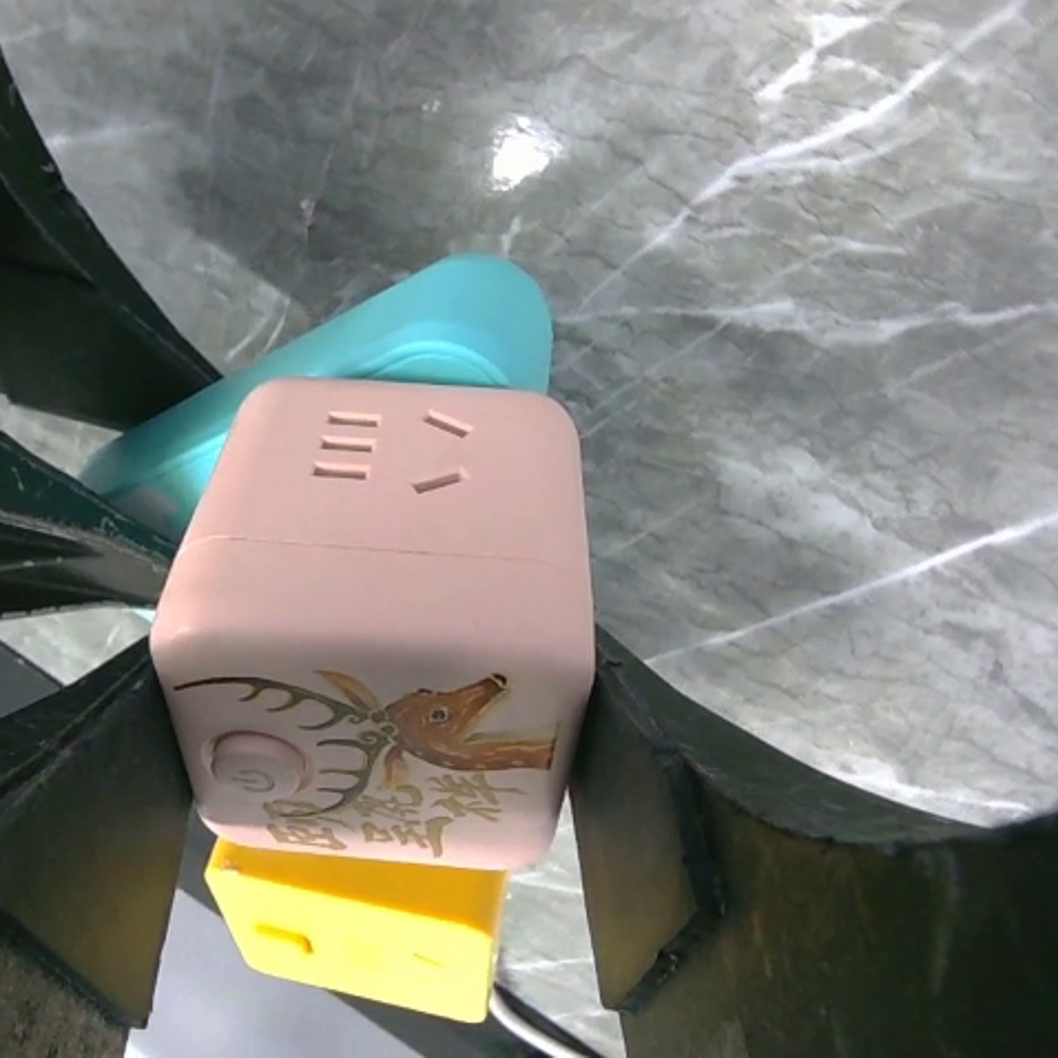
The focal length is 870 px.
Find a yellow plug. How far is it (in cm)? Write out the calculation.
Pixel: (403, 935)
Edge pixels: (223, 918), (494, 948)
Apparent size = √((494 - 223)² + (948 - 918)²) = 273 px
Physical size ≈ 6.1 cm
Distance = focal length × physical size / apparent size = 870 × 6.1 / 273 = 19.4 cm
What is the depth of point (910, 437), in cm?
20.1
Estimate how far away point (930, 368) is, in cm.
19.1
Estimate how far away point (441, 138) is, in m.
0.210
